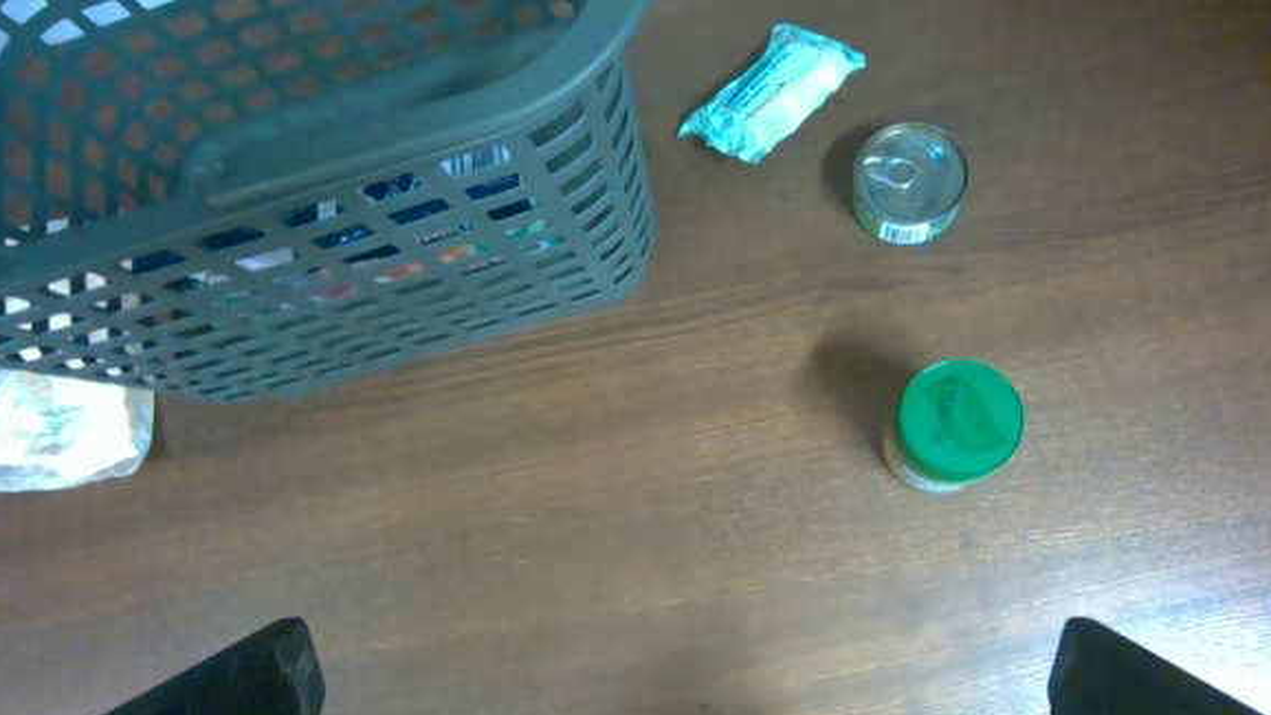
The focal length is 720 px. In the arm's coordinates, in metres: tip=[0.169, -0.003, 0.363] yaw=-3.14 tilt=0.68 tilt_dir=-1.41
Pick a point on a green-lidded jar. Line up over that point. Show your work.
Green-lidded jar: at (955, 427)
Going straight down, the gripper lands at: (764, 590)
Offset right in the image: about 0.107 m
Offset up in the image: about 0.088 m
Image right, in the arm's axes = (cos(yaw), sin(yaw)) = (cos(-3.14), sin(-3.14)) = (-1.000, -0.002)
Image up, in the arm's axes = (-sin(yaw), cos(yaw)) = (0.002, -1.000)
Move = offset right * image right + offset up * image up = 0.107 * (-1.000, -0.002) + 0.088 * (0.002, -1.000) = (-0.107, -0.088) m
Target = tip + move = (0.169, -0.003) + (-0.107, -0.088) = (0.062, -0.091) m
Distance to move = sqrt((-0.107)^2 + (-0.088)^2) = 0.139 m
Already lined up (within 0.02 m)? 0.139 >= 0.02, so no
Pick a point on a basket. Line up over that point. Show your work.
Basket: at (322, 188)
Going straight down, the gripper lands at: (764, 590)
Offset right in the image: about -0.142 m
Offset up in the image: about 0.138 m
Image right, in the arm's axes = (cos(yaw), sin(yaw)) = (cos(-3.14), sin(-3.14)) = (-1.000, -0.002)
Image up, in the arm's axes = (-sin(yaw), cos(yaw)) = (0.002, -1.000)
Move = offset right * image right + offset up * image up = -0.142 * (-1.000, -0.002) + 0.138 * (0.002, -1.000) = (0.142, -0.138) m
Target = tip + move = (0.169, -0.003) + (0.142, -0.138) = (0.311, -0.141) m
Distance to move = sqrt(0.142^2 + (-0.138)^2) = 0.198 m
Already lined up (within 0.02 m)? 0.198 >= 0.02, so no
